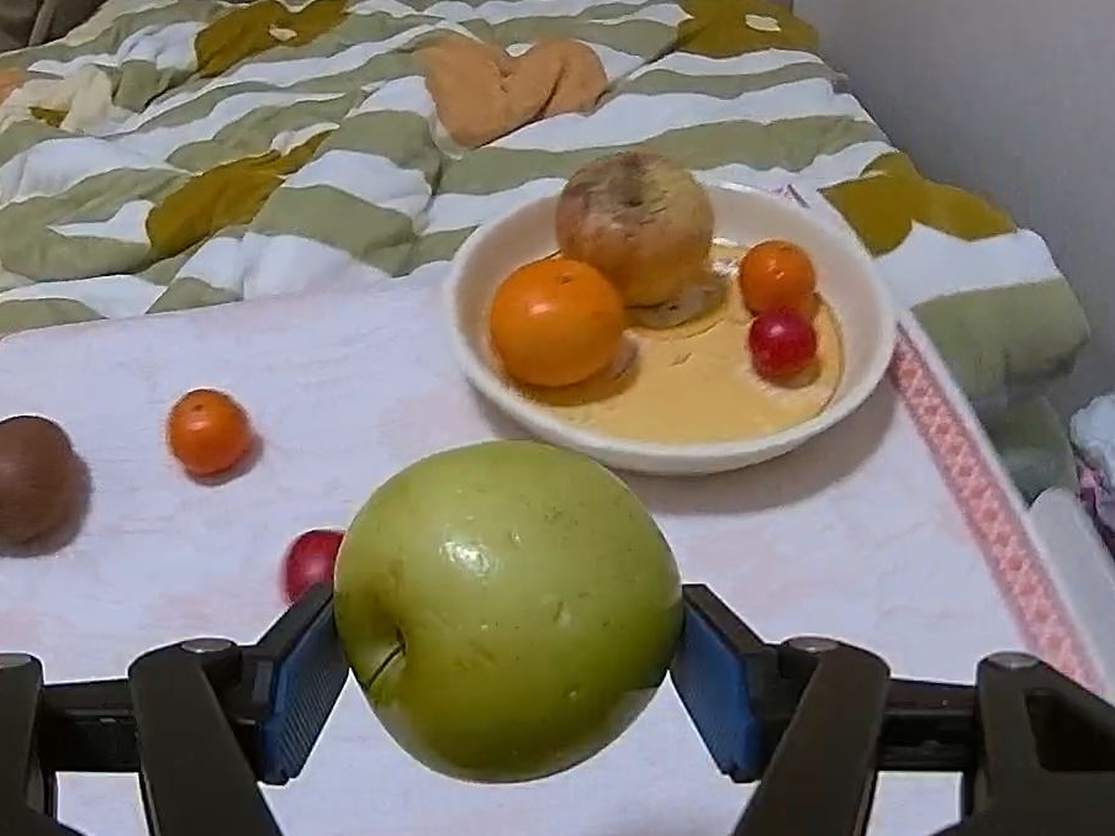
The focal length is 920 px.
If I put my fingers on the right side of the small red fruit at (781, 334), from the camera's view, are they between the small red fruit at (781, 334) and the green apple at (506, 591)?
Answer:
no
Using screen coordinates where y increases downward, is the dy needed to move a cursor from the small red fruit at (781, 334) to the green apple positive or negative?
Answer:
positive
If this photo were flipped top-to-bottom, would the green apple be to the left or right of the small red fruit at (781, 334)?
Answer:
left
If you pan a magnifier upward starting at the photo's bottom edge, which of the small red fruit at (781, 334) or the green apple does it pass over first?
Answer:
the green apple
